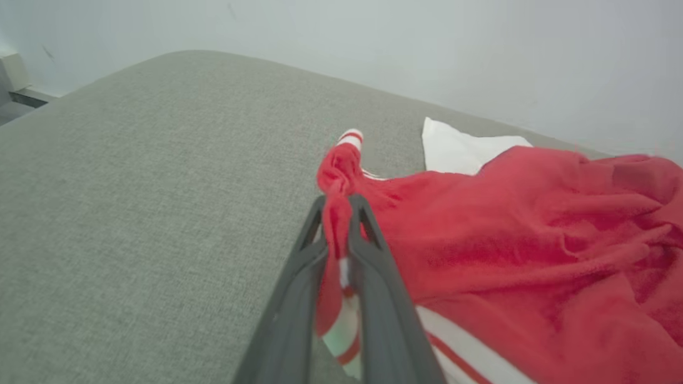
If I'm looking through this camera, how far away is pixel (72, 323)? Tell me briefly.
Its depth is about 5.3 inches.
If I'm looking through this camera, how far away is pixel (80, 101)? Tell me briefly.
Its depth is about 10.6 inches.
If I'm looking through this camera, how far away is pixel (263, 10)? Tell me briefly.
Its depth is about 21.5 inches.
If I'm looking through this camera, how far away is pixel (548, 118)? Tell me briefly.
Its depth is about 22.6 inches.
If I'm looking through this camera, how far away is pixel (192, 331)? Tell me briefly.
Its depth is about 5.6 inches.
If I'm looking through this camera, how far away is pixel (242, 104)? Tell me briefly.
Its depth is about 11.8 inches.
